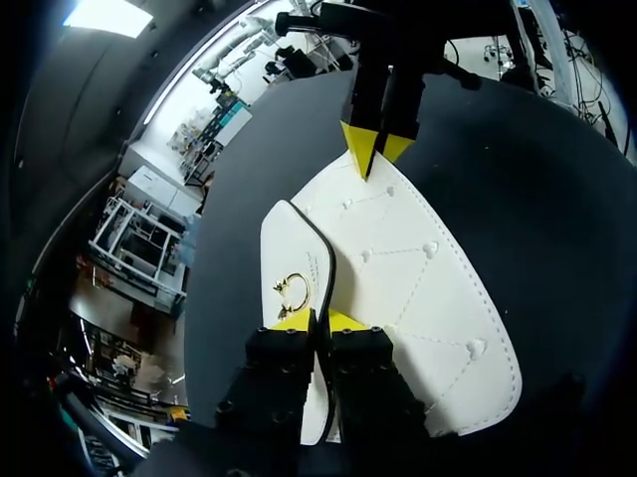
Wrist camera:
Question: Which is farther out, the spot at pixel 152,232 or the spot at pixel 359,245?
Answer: The spot at pixel 152,232

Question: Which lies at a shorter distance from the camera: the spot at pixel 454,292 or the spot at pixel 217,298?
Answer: The spot at pixel 454,292

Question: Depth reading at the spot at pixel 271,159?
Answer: ~45.4 cm

